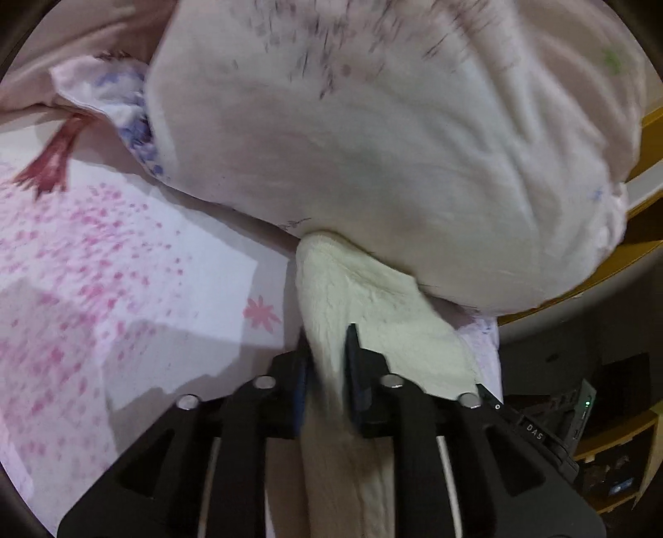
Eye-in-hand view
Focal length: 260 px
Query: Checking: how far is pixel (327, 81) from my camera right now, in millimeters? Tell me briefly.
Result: Pixel (327, 81) lies at roughly 68 mm from the camera.
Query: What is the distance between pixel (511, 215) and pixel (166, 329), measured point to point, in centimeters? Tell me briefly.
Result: From pixel (511, 215) to pixel (166, 329) it is 17.5 cm.
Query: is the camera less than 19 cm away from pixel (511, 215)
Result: yes
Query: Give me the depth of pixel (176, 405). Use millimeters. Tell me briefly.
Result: In camera coordinates, pixel (176, 405) has a depth of 61 mm.
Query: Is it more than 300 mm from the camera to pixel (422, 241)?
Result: no
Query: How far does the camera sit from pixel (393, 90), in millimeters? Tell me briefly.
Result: Seen from the camera, pixel (393, 90) lies at a depth of 69 mm.
